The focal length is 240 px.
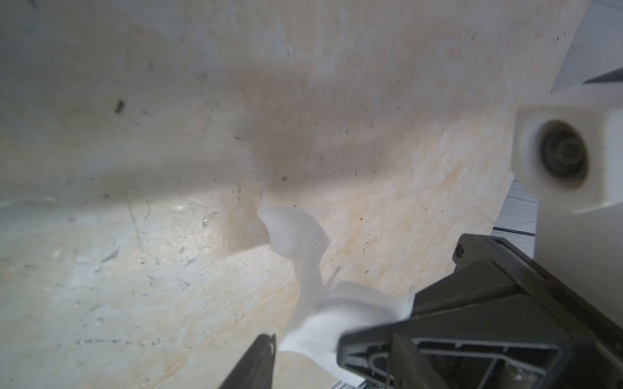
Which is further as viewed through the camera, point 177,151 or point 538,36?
point 538,36

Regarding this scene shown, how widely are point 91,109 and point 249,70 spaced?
6.1cm

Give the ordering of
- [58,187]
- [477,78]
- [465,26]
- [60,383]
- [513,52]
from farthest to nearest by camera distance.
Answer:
[513,52], [477,78], [465,26], [60,383], [58,187]

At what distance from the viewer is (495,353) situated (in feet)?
0.26

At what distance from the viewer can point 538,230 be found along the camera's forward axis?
0.11 meters

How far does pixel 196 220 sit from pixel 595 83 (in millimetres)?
155

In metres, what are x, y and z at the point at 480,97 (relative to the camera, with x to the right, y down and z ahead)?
(0.179, -0.096, 0.249)

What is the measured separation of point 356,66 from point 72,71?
127 mm

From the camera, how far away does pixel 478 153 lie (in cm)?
29.9

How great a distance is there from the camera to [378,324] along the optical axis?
97 millimetres

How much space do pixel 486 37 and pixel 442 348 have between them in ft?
0.83

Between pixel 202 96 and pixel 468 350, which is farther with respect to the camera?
pixel 202 96

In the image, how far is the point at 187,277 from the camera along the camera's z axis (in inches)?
5.24

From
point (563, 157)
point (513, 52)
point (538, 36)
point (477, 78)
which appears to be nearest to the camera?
point (563, 157)

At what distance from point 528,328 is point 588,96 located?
0.07 m

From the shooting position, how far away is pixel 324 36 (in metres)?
0.13

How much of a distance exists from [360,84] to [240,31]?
0.08m

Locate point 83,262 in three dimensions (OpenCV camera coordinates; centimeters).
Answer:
(-9.5, 2.7, 10.5)

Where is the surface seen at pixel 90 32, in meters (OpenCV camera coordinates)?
(-0.071, -0.049, 0.085)

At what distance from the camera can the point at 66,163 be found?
9.2 cm

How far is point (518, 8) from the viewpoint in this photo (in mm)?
228

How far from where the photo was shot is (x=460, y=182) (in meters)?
0.30

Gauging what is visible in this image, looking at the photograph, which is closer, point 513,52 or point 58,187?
point 58,187
